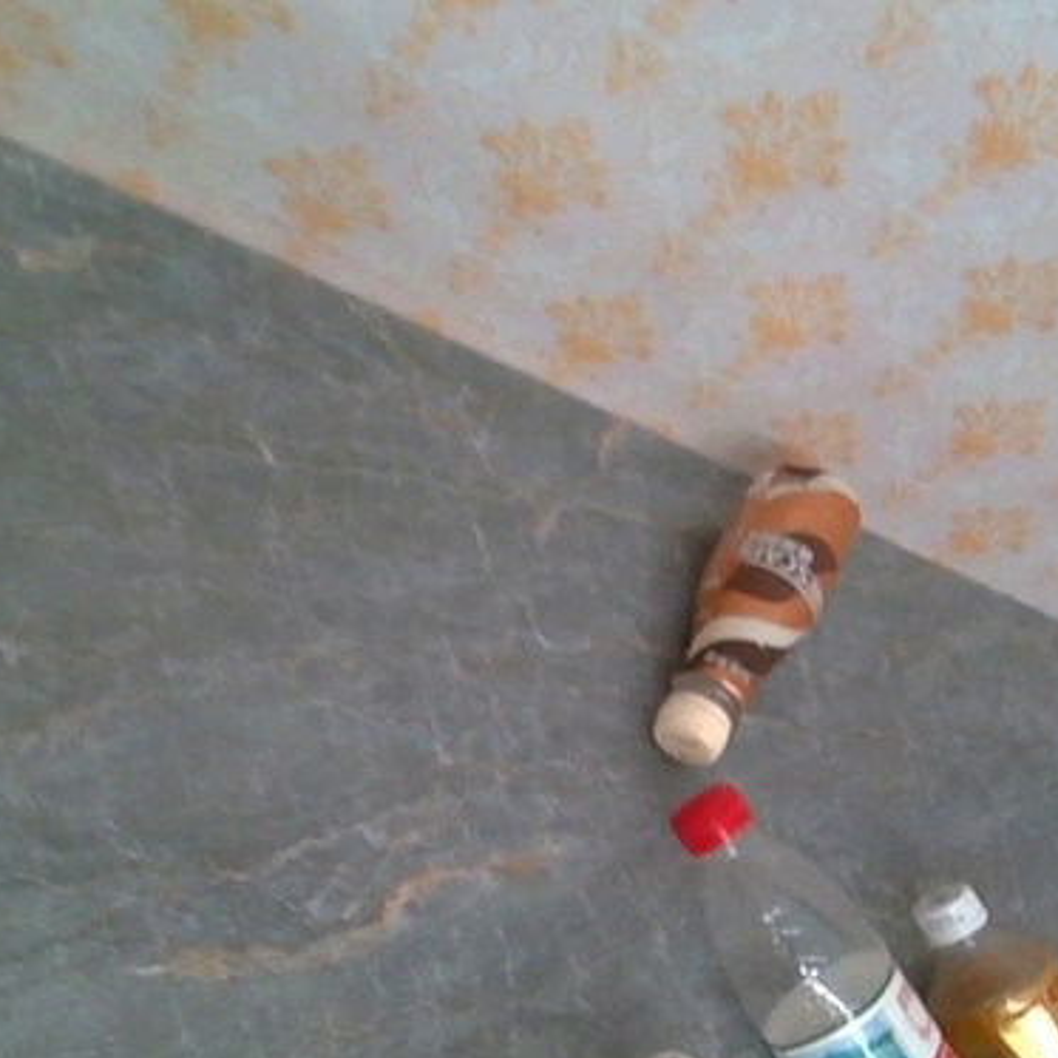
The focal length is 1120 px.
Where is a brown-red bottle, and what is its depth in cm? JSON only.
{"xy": [770, 585], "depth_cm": 51.7}
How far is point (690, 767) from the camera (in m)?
0.520
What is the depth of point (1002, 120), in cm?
42.8
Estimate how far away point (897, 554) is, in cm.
67.0
